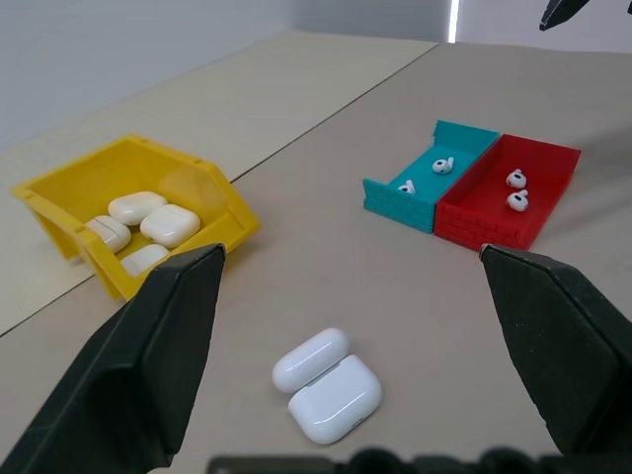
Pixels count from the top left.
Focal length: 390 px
[INFO] depth reading for the spot at 253,313: 0.283 meters.
[INFO] camera range to the spot at 252,392: 0.235 meters.
[INFO] the spot at 320,329 distance from viewpoint: 0.267 meters.
[INFO] the spot at 68,196 depth value: 0.347 meters.
[INFO] depth reading for the spot at 630,229: 0.307 meters.
[INFO] the spot at 276,390 depth estimate: 0.235 meters.
[INFO] estimated depth of the spot at 627,265: 0.279 meters.
[INFO] range the spot at 630,229 to the spot at 253,313: 0.306 meters.
